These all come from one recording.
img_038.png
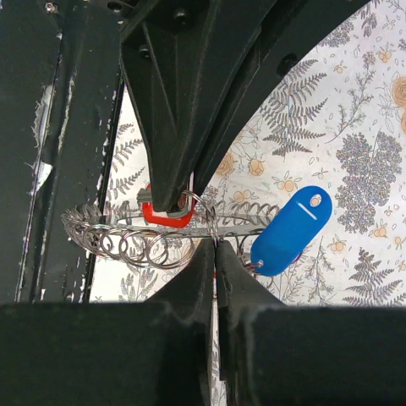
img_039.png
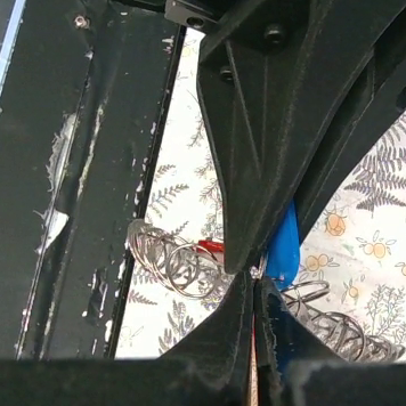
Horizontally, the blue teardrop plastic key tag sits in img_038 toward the right.
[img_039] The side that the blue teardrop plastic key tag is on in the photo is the right.
